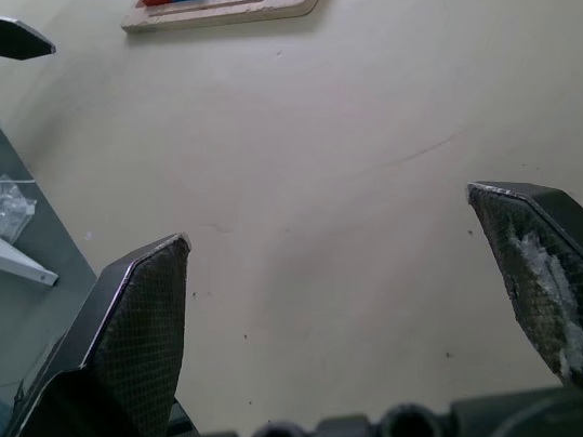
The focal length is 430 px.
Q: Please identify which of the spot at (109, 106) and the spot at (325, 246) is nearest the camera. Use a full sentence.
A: Between the spot at (109, 106) and the spot at (325, 246), the one closer to the camera is the spot at (325, 246).
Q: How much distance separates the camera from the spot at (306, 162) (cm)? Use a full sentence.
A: From the viewpoint of this photo, the spot at (306, 162) is 17.0 cm away.
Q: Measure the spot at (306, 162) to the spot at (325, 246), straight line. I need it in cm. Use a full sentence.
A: The actual distance between the spot at (306, 162) and the spot at (325, 246) is close to 3.9 cm.
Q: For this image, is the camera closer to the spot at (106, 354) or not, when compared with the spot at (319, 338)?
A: Yes
